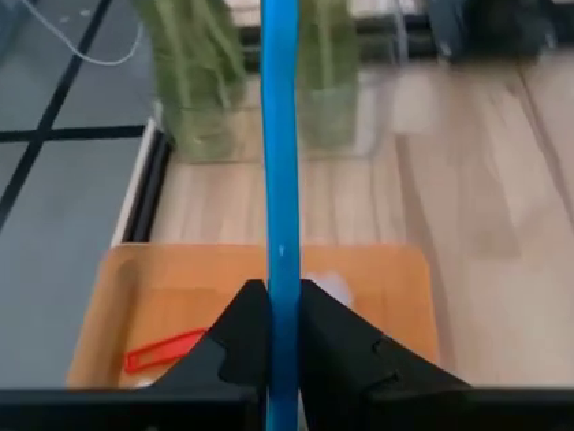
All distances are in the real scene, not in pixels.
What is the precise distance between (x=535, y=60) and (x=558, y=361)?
13.61 inches

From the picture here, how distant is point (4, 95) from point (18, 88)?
7.1 cm

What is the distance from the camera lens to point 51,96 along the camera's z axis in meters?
1.948

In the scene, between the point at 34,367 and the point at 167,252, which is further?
the point at 34,367

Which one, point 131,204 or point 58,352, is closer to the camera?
point 131,204

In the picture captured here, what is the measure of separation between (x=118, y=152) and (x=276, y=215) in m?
1.754

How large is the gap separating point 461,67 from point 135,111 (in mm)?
1565

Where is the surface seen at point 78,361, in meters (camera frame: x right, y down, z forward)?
(-0.155, 0.109, 0.312)

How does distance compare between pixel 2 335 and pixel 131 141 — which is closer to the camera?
pixel 2 335

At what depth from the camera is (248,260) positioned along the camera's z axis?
1.197 feet

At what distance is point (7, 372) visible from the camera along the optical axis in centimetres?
122.2

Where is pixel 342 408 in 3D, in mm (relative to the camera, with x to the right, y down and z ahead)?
(8, 30, 68)

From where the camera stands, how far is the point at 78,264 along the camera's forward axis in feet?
4.650

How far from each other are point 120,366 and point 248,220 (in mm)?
177

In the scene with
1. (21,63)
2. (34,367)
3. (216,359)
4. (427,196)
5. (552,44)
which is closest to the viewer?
(216,359)

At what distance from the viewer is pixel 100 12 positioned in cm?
231.3

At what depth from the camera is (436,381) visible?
0.204ft

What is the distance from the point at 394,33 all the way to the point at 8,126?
6.212ft

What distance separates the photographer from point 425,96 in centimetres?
51.4

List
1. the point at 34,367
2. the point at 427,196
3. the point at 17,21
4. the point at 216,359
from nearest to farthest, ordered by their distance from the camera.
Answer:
the point at 216,359 < the point at 427,196 < the point at 34,367 < the point at 17,21

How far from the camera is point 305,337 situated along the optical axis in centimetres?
8.6

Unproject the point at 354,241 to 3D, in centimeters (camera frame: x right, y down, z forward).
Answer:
(6.1, 2.4, 41.5)

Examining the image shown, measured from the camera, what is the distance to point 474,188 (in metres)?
0.438
